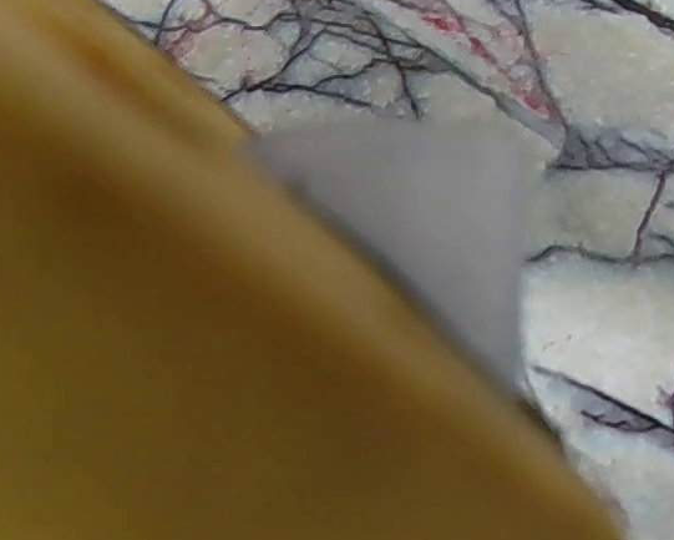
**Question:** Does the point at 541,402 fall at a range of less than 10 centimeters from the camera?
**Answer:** No

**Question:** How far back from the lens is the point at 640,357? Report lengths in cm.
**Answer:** ~20.8 centimeters

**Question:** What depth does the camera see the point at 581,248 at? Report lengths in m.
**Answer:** ~0.229 meters

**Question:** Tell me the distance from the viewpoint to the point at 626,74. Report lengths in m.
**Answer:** ~0.253 meters

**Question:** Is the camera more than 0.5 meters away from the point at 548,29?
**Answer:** No

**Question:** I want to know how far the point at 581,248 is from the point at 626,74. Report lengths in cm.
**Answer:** ~6.7 centimeters

